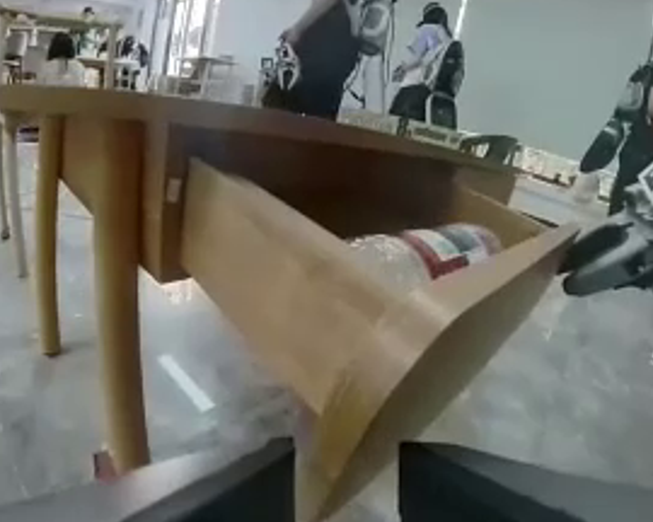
Is the spot at pixel (509, 387) at a shallower depth than the spot at pixel (204, 250)? (Y/N)
N
Which of the spot at pixel (39, 223) and the spot at pixel (584, 462) is at the front, depth-wise?
The spot at pixel (39, 223)
Which lies at the greater depth: the spot at pixel (591, 259) or the spot at pixel (567, 368)?
The spot at pixel (567, 368)
depth from camera for the spot at pixel (477, 407)
Report lengths in inches.
26.8in
Based on this photo, what's the distance between the spot at pixel (584, 462) and the spot at pixel (567, 368) in inches?
14.6in
